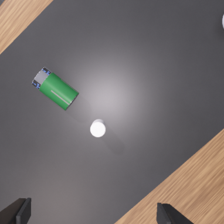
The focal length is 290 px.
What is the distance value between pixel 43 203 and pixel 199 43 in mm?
337

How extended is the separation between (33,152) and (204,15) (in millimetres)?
323

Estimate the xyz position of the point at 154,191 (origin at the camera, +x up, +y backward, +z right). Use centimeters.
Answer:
(-12.2, -44.5, 6.5)

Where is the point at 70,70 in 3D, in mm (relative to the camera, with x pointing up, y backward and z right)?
(62, -428, -62)

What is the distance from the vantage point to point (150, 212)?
1.470 ft

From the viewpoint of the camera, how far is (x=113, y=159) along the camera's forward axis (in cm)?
44.0

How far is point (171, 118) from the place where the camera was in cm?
43.5

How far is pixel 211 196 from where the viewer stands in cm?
44.6

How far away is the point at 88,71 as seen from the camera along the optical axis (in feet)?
1.407

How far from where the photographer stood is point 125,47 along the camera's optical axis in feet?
1.398

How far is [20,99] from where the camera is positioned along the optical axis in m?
0.432

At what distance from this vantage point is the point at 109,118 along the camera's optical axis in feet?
1.427

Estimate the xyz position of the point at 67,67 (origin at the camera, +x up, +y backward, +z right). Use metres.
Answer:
(0.066, -0.428, -0.067)

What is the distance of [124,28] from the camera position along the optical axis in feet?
1.390
